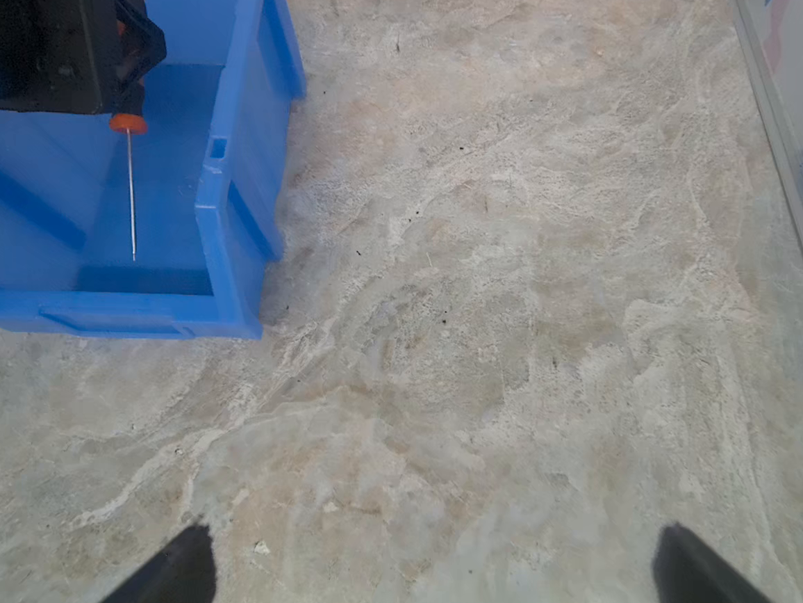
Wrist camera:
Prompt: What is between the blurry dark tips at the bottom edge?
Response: Nothing but the bare surface

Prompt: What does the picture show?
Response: A blue plastic bin sits on a mottled grey-beige surface, with a screwdriver and a black device at the top left.

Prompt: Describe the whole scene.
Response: A blue plastic bin is at the upper left of a stone-patterned, grey-beige surface, with a black device and an orange-and-black-handled screwdriver over or in it. Most of the surface is bare apart from small dark specks. Two blurry dark tips show at the bottom edge, and a grey strip runs along the upper right.

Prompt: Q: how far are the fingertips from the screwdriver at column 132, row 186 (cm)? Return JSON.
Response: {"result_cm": 35.1}

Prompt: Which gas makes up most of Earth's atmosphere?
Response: Nitrogen makes up most of Earth's atmosphere.

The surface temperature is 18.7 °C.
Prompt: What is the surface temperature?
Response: The surface temperature is 18.7 °C.

